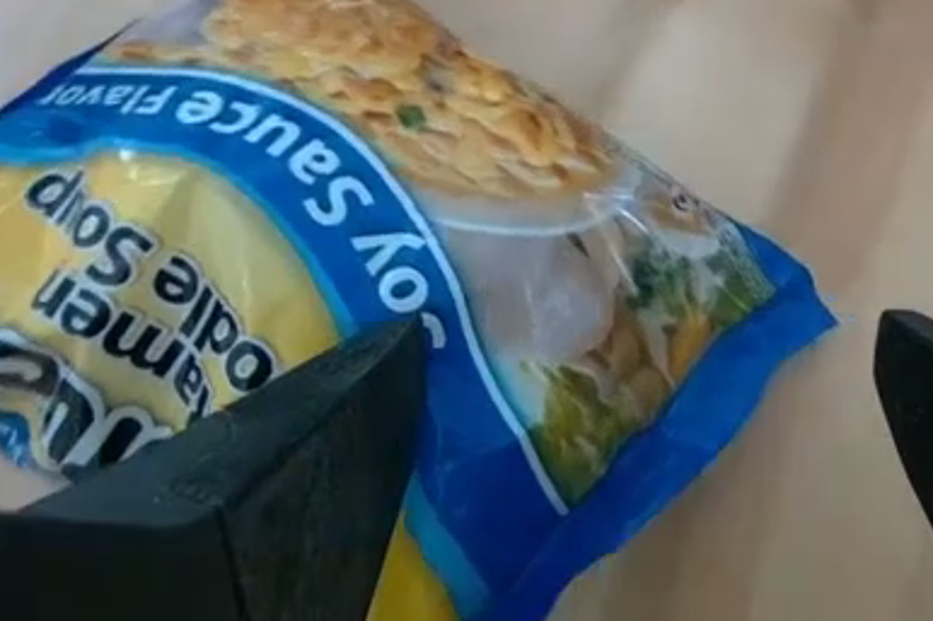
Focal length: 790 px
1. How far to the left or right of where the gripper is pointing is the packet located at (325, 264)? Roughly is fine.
0.05 metres left
